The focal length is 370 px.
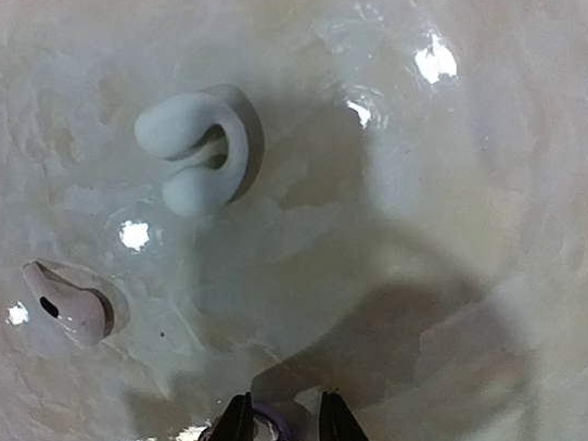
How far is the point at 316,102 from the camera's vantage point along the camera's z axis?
0.08 m

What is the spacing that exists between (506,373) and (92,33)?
150 mm

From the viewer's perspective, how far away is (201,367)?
96 millimetres

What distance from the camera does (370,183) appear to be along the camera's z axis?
3.26 inches

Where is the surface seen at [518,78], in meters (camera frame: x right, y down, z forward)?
(0.055, -0.034, 0.075)

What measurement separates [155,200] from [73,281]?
3.9 centimetres

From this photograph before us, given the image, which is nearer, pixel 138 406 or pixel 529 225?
pixel 529 225

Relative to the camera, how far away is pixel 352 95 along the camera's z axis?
3.11 inches

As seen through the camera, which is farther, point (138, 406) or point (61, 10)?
point (138, 406)

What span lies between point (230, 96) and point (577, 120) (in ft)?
0.29

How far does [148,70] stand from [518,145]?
0.303ft

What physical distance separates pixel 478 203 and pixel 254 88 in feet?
0.20

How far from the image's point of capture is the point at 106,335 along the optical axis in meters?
0.10

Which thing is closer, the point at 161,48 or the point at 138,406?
the point at 161,48

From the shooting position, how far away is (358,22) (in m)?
0.07

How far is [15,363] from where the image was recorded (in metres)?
0.10

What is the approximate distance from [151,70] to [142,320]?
6.7 cm

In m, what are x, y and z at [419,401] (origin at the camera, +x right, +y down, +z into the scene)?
(0.036, 0.052, 0.094)

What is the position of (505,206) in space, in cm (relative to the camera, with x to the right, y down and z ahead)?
(5.2, -0.3, 8.1)

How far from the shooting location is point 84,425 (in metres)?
0.11

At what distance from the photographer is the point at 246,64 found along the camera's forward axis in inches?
3.12
